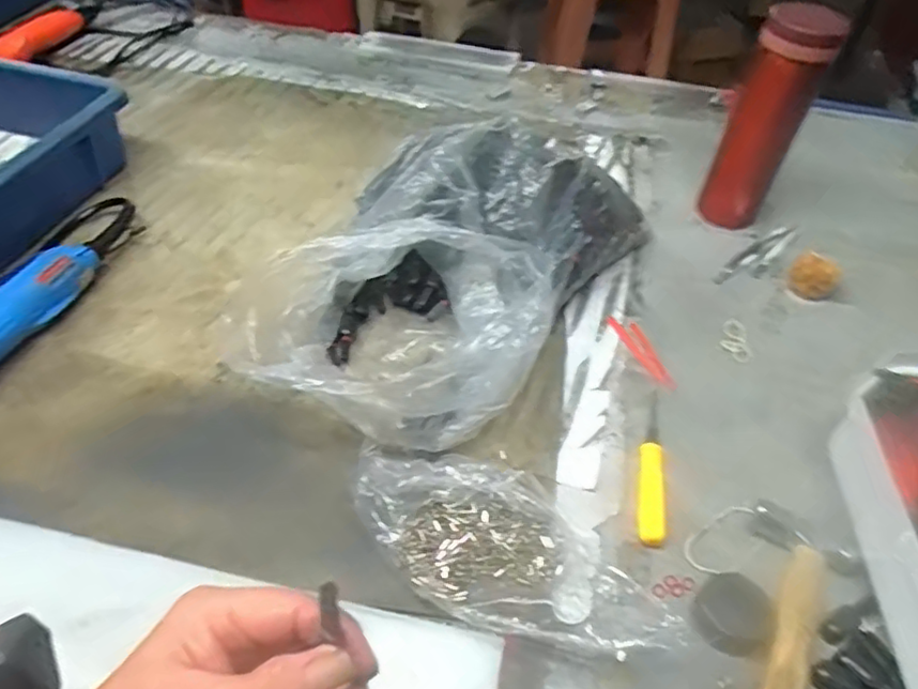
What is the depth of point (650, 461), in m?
0.435
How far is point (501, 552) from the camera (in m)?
0.368
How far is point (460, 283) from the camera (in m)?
0.453
